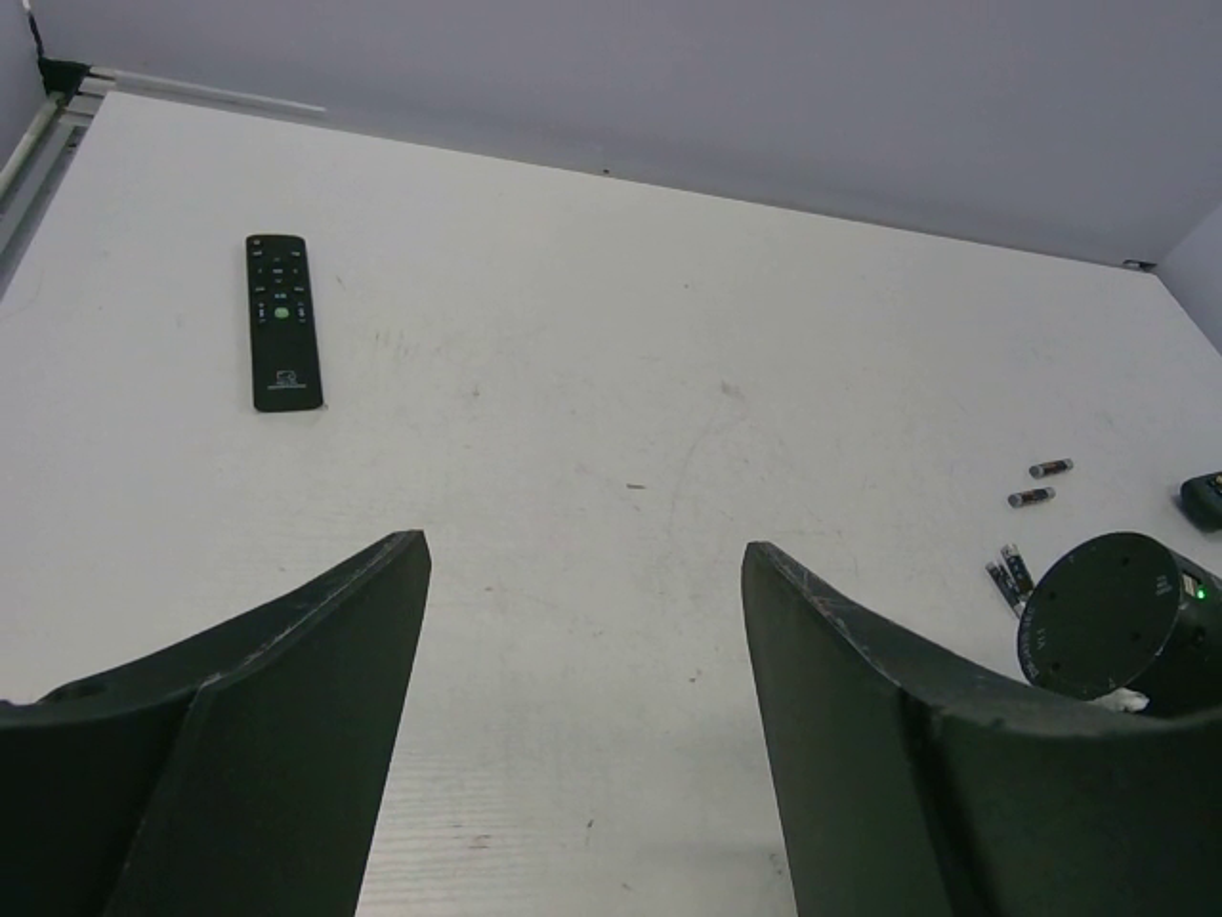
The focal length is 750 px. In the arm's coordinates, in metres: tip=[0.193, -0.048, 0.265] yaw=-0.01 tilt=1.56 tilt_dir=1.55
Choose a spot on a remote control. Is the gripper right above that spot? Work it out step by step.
Remote control: at (277, 268)
Where the gripper would land: (450, 835)
Offset right in the image ≈ -0.167 m
Offset up in the image ≈ 0.340 m
Image right, in the arm's axes = (cos(yaw), sin(yaw)) = (cos(-0.01), sin(-0.01)) = (1.000, -0.010)
Image up, in the arm's axes = (-sin(yaw), cos(yaw)) = (0.010, 1.000)
Move = offset right · image right + offset up · image up = -0.167 · (1.000, -0.010) + 0.340 · (0.010, 1.000) = (-0.164, 0.342) m
Goal = tip + move = (0.193, -0.048) + (-0.164, 0.342) = (0.029, 0.294) m
Distance to move = √((-0.164)² + 0.342²) = 0.379 m
Lined up (within 0.02 m)? 0.379 ≥ 0.02, so no
